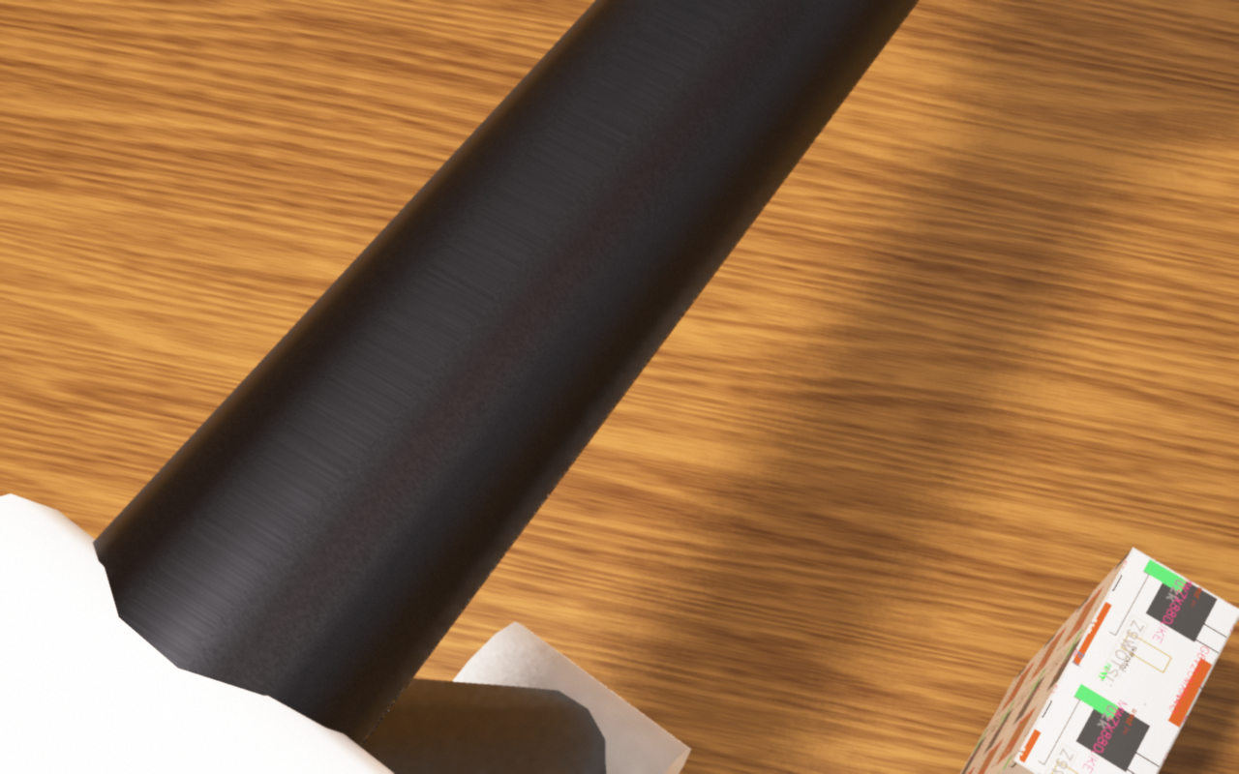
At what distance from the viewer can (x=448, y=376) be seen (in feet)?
0.820

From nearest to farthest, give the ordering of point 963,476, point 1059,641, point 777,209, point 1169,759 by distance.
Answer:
point 1059,641 < point 1169,759 < point 963,476 < point 777,209

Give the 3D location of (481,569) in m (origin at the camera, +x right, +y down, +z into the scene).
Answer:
(-0.021, 0.028, 0.256)

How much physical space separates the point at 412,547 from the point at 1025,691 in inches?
17.94

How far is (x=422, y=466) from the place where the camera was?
0.799ft

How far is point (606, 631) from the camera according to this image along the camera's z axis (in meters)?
0.744

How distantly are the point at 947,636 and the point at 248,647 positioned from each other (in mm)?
562

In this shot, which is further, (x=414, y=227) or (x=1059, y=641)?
(x=1059, y=641)

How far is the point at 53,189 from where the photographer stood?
834mm

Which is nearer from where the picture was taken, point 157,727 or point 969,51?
point 157,727

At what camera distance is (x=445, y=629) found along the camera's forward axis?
0.252 metres

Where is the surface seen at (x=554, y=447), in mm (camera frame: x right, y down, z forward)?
(-10, 10, 263)

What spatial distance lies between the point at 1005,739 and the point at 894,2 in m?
0.358

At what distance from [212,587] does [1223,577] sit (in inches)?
24.71

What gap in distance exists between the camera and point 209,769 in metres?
0.207

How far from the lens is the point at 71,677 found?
21.0 cm

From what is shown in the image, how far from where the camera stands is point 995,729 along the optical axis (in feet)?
2.212

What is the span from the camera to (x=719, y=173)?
0.289 meters

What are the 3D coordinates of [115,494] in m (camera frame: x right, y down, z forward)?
(-0.232, 0.050, 0.769)

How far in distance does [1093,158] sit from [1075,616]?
309 mm

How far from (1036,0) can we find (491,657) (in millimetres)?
529

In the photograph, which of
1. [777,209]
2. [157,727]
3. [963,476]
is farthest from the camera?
[777,209]
